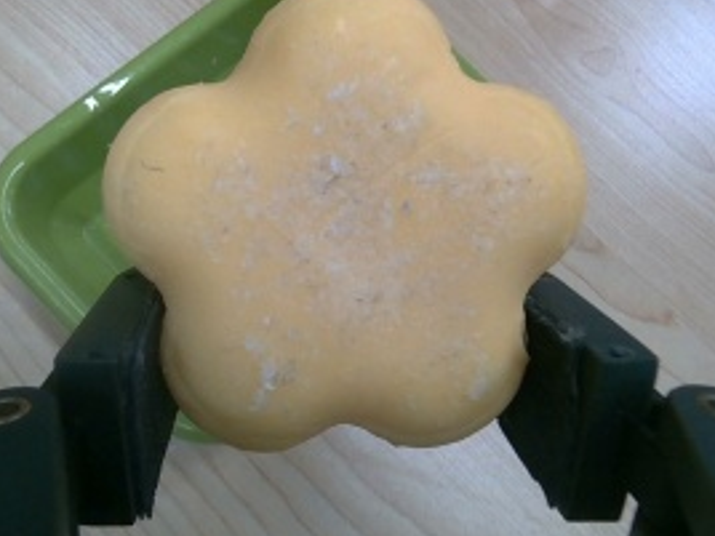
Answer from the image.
Query: How much distance separates the camera from the yellow-orange flower-shaped soap near (348, 206)?
Result: 70 millimeters
Query: point (649, 86) further than 300 millimeters from cam
Answer yes or no.
Result: no
Query: What's the camera's distance to point (710, 14)?
Result: 244 millimeters
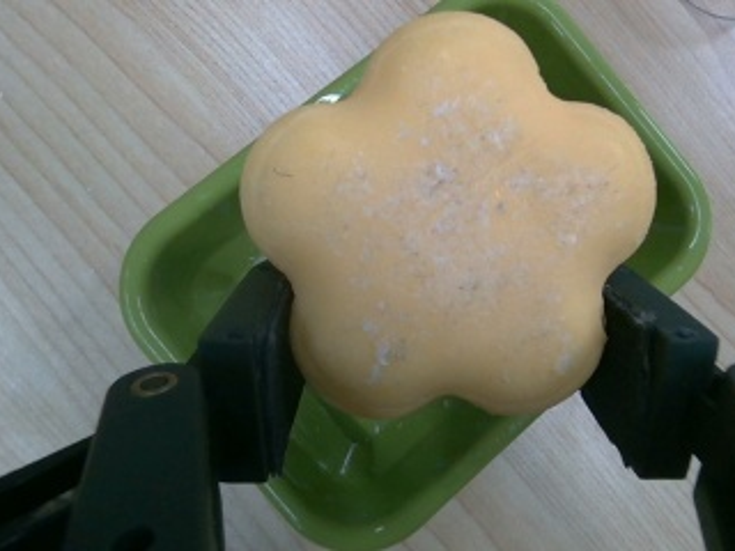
Query: How much distance separates the camera from the flower-shaped orange soap near (451, 212)?
Result: 68 millimeters
Query: point (462, 425) further than 230 millimeters from cam
Answer yes or no.
Result: no
Query: What's the camera's distance to the green plastic dish near (168, 265)?
Result: 119 millimeters
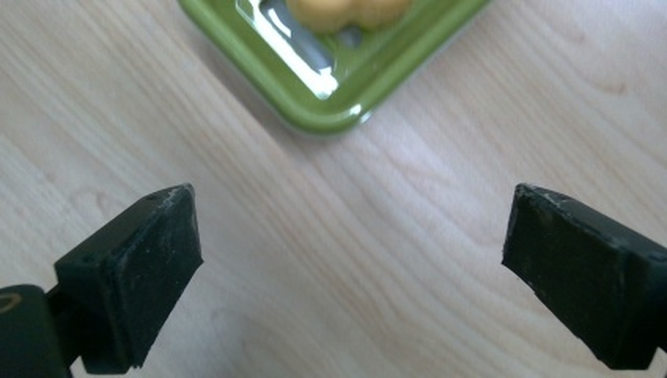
Query: How much distance separates the camera from the dish near (260, 77)?
Result: 118 millimeters
Query: point (394, 81) further than 200 millimeters from cam
Answer yes or no.
Result: no
Query: What's the camera's distance to point (142, 240)?
Result: 67 millimeters
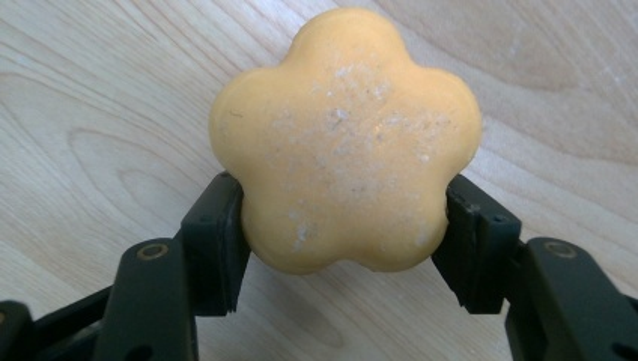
Query: How much distance separates the camera from the orange flower-shaped soap near (346, 143)?
Result: 68 millimeters
Query: point (82, 212) further than 50 millimeters from cam
Answer yes or no.
Result: yes
Query: What's the camera's distance to point (265, 167)?
Result: 69 millimeters
